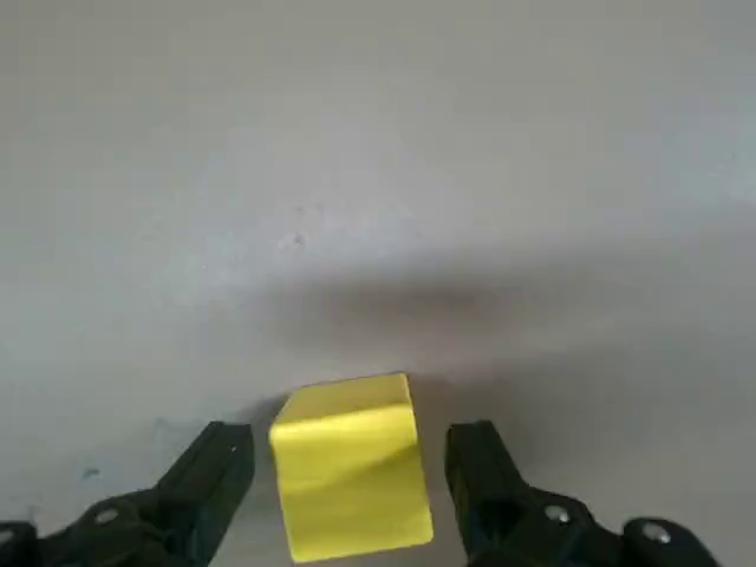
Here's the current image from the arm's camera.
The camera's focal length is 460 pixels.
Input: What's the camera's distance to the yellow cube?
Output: About 6.0 in
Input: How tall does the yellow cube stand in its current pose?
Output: About 1.9 in
